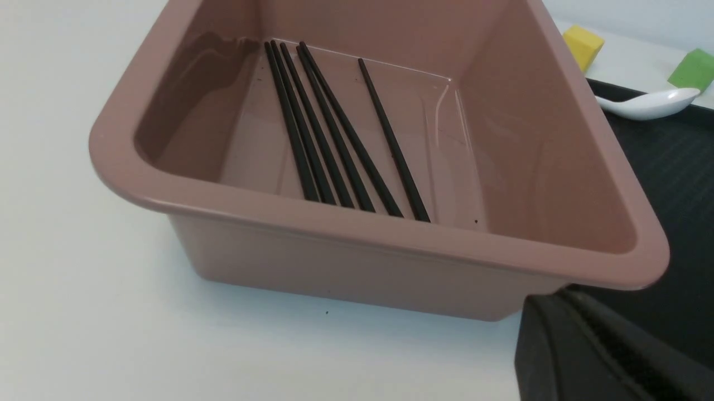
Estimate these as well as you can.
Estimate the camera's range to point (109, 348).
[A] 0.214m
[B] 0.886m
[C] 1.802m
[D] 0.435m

[A]

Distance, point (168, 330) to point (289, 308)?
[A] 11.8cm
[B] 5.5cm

[B]

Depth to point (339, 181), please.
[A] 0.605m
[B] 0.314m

[B]

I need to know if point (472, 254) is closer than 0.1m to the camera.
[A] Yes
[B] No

[B]

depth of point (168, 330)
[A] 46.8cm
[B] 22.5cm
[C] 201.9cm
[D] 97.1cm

[B]

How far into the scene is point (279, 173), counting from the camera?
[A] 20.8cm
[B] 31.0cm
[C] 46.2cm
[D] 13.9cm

[B]

